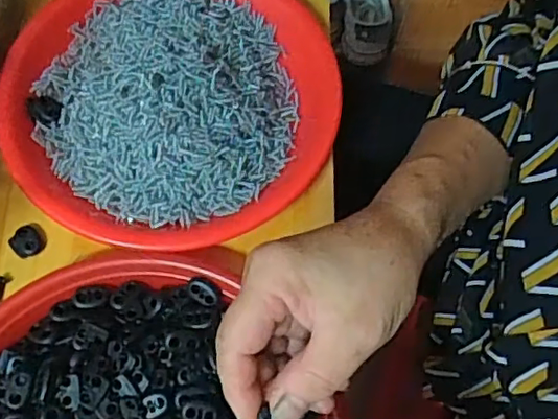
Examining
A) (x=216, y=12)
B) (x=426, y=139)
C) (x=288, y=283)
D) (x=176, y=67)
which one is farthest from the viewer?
(x=216, y=12)

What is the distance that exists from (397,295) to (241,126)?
17.8 centimetres

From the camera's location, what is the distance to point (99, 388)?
340mm

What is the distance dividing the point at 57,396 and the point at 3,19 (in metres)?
0.268

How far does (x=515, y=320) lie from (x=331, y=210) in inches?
7.04

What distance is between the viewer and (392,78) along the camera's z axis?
3.354ft

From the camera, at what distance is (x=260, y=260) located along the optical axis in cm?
27.6

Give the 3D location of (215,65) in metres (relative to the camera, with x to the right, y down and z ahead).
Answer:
(-0.043, -0.097, 0.428)

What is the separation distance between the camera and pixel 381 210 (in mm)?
301

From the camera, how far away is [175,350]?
14.10 inches

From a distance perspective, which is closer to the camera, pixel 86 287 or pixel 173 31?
pixel 86 287

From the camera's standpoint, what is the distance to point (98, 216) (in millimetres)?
403

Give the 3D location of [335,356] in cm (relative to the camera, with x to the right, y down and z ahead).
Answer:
(2.4, 6.2, 27.0)

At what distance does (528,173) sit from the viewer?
0.978 ft

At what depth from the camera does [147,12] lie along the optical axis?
45.6 centimetres

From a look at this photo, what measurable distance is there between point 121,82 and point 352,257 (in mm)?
216

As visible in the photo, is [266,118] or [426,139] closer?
[426,139]

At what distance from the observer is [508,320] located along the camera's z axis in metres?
0.300

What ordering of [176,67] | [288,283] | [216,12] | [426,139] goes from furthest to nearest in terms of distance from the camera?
[216,12] → [176,67] → [426,139] → [288,283]

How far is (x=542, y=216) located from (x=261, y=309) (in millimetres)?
128

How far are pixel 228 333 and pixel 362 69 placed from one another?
815 millimetres

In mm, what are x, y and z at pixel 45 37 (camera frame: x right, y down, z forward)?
(-170, -125, 454)
